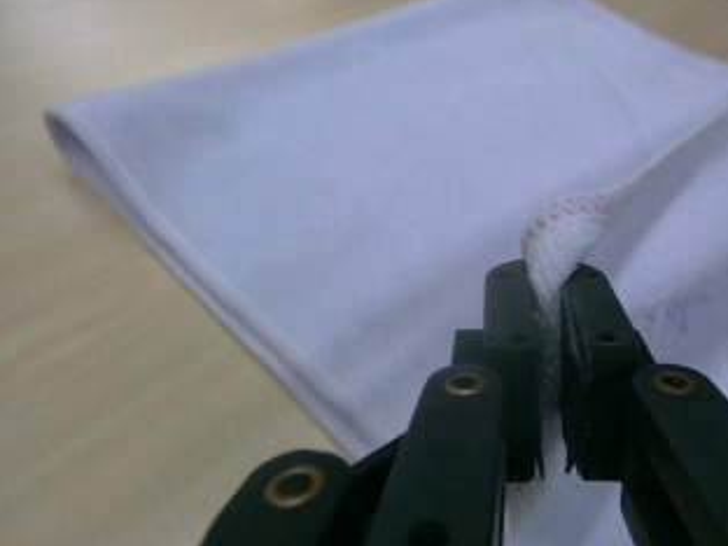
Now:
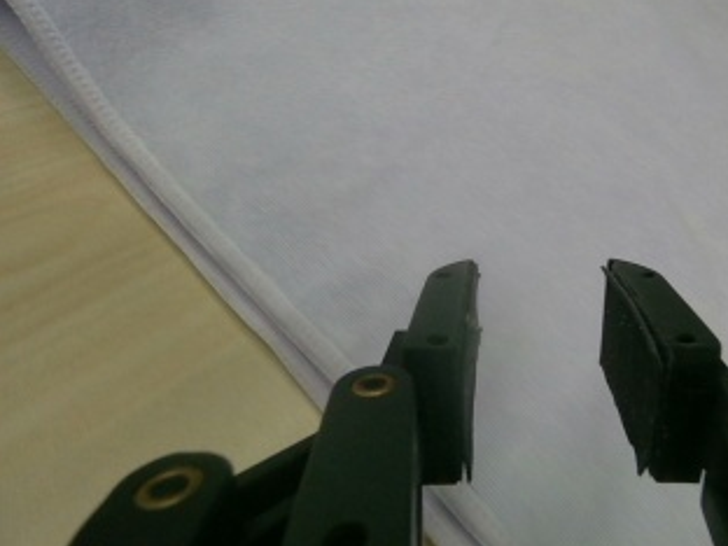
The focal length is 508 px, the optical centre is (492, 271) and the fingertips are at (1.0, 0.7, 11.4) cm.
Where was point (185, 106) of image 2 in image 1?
[207, 197]
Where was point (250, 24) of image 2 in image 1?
[255, 129]
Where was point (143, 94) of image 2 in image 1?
[176, 192]
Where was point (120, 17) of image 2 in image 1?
[159, 137]
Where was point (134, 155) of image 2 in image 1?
[172, 240]
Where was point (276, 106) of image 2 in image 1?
[275, 188]
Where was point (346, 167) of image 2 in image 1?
[329, 232]
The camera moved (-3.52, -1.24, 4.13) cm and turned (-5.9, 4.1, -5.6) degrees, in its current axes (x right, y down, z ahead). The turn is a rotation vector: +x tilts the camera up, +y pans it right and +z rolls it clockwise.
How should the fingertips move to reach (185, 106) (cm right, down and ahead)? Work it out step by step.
In image 1: (207, 197)
Lens distortion: small
Corrected for the turn = (207, 197) rotated by (5.9, -4.1, 5.6) degrees = (161, 106)
Disparity in x = 161 - 185 = -24 px
Pixels from centre = 161 - 492 = -331 px
Depth = (focal length * move right - pixels from centre * move ahead) / disparity = (508 * (-3.52) - (-331) * 4.13) / (-24) = (-1788.16 - (-1367.03)) / (-24) = -421.13 / (-24) = 17.5 cm
Right of the camera = (x - centre x) * depth / focal length = (185 - 492) * 17.5 / 508 = -10.6 cm
Down from the camera = (y - centre y) * depth / focal length = (106 - 271) * 17.5 / 508 = -5.7 cm
Offset = (right, down, depth) - fingertips = (-10.6, -5.7, 17.5) - (1.0, 0.7, 11.4) = (-11.6, -6.4, 6.1) cm
Between the fingers? no
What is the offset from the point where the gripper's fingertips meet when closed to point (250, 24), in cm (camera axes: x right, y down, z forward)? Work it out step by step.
In image 1: (255, 129)
Lens distortion: small
Corrected for the turn = (255, 129) rotated by (5.9, -4.1, 5.6) degrees = (218, 38)
Disparity in x = 218 - 250 = -32 px
Pixels from centre = 218 - 492 = -274 px
Depth = (focal length * move right - pixels from centre * move ahead) / disparity = (508 * (-3.52) - (-274) * 4.13) / (-32) = (-1788.16 - (-1131.62)) / (-32) = -656.54 / (-32) = 20.5 cm
Right of the camera = (x - centre x) * depth / focal length = (250 - 492) * 20.5 / 508 = -9.8 cm
Down from the camera = (y - centre y) * depth / focal length = (24 - 271) * 20.5 / 508 = -10.0 cm
Offset = (right, down, depth) - fingertips = (-9.8, -10.0, 20.5) - (1.0, 0.7, 11.4) = (-10.8, -10.7, 9.1) cm
Between the fingers? no
